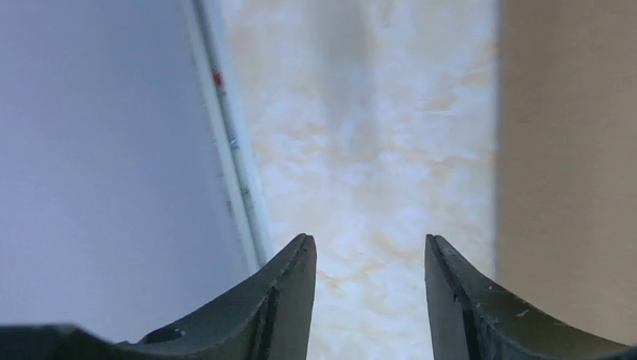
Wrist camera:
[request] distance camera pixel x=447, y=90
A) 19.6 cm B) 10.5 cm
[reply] A) 19.6 cm
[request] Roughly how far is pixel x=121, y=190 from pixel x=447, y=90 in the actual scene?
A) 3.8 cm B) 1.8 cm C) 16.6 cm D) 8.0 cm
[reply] C) 16.6 cm
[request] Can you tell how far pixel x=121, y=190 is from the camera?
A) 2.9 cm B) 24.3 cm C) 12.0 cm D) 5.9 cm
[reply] B) 24.3 cm
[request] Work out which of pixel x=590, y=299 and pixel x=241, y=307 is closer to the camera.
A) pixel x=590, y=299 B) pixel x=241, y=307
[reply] B) pixel x=241, y=307
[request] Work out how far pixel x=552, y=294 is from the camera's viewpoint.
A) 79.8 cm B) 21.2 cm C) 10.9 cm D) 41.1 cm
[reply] B) 21.2 cm
